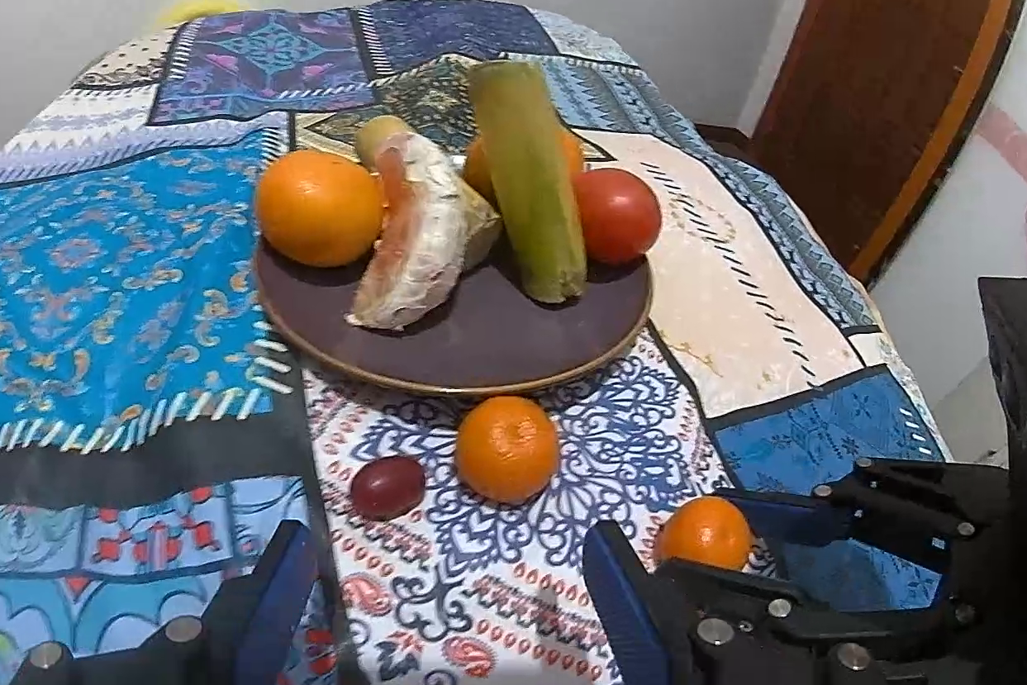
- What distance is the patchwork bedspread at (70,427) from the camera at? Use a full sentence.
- The z-distance from the camera to the patchwork bedspread is 173 millimeters.
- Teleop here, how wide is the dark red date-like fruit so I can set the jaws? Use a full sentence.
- In reality, the dark red date-like fruit is 27 millimeters wide.
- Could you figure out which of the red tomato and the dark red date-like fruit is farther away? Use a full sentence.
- In this photo, of the red tomato and the dark red date-like fruit, the more distant one is the red tomato.
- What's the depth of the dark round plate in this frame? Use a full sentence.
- From where the picture was taken, the dark round plate is about 219 millimeters away.
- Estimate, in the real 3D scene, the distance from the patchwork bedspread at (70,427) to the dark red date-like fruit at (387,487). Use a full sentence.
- Measured in 3D, the distance from the patchwork bedspread at (70,427) to the dark red date-like fruit at (387,487) is 143 millimeters.
